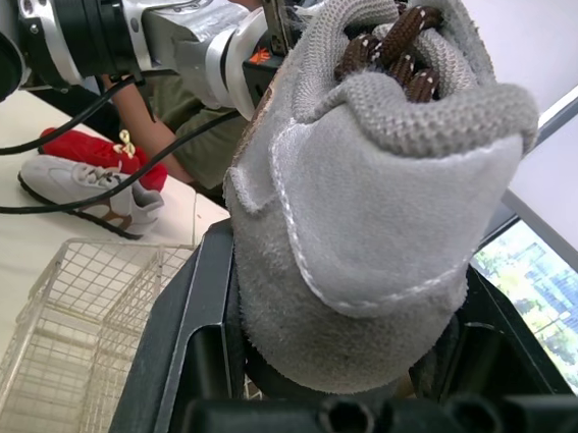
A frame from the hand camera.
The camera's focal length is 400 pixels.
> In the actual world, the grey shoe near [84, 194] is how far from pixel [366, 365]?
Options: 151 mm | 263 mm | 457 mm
457 mm
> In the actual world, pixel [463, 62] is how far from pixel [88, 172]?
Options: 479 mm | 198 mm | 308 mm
479 mm
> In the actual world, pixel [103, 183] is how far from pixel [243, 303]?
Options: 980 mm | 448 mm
448 mm
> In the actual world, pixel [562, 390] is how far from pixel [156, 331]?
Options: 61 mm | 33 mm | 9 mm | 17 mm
61 mm
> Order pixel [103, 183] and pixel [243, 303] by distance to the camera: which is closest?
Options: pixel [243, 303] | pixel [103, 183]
pixel [243, 303]
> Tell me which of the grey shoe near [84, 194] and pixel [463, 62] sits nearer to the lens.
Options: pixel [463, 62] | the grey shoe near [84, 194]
pixel [463, 62]
